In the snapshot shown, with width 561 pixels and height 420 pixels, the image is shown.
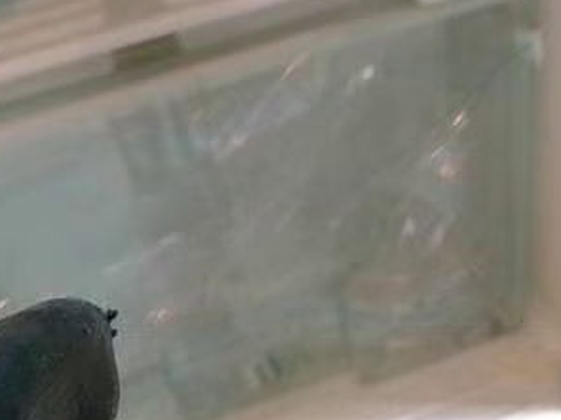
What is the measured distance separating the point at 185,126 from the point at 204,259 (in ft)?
0.244

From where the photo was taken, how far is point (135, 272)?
1.290 ft

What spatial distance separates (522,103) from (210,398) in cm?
23.5

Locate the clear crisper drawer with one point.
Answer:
(217, 236)

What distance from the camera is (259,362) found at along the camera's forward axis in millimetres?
443

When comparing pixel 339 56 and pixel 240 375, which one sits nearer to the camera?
pixel 339 56

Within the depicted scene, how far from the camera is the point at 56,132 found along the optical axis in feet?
1.134

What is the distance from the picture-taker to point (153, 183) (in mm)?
371

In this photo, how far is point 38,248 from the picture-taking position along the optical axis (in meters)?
0.371

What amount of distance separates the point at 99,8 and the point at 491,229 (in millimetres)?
236

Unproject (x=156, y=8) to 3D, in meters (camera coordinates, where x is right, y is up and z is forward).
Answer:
(-0.052, 0.084, 0.341)

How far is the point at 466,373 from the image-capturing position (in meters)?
0.445

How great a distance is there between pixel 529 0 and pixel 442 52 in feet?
0.151

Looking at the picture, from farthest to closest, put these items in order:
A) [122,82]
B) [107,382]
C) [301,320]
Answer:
[301,320] → [122,82] → [107,382]

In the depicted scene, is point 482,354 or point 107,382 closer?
point 107,382

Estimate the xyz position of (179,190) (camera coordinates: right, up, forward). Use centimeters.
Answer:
(-4.8, 0.8, 37.8)

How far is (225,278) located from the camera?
1.342 feet

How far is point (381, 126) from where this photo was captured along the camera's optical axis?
0.388 meters
